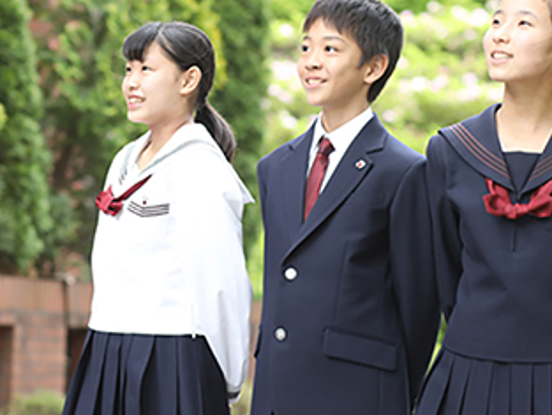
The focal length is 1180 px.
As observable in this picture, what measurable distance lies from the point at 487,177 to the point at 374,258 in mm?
429

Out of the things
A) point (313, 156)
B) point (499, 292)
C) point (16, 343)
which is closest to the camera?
point (499, 292)

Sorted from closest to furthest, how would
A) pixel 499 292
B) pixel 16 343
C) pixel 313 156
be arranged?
1. pixel 499 292
2. pixel 313 156
3. pixel 16 343

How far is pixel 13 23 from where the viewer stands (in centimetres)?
849

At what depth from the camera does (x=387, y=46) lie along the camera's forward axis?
336 centimetres

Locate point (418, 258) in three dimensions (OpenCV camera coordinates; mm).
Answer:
(380, 136, 3166)

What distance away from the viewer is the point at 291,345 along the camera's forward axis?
319cm

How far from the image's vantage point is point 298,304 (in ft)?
10.5

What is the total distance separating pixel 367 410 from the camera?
312 cm

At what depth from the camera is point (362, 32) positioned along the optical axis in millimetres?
3304

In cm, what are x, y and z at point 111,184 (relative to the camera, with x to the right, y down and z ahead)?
(-49, -7, 354)

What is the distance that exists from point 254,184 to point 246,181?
0.40 ft

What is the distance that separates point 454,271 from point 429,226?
147 mm

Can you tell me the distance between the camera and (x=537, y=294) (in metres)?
2.84

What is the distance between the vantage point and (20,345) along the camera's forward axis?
8243 mm

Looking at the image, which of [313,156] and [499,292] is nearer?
[499,292]

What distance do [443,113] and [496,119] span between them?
14.4 m

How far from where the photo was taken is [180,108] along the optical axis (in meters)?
3.53

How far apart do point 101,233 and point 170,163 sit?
0.99 ft

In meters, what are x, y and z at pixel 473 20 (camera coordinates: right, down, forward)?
(3.13, -2.97, 18.79)

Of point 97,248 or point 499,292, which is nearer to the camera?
point 499,292

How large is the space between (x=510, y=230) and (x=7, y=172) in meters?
6.09
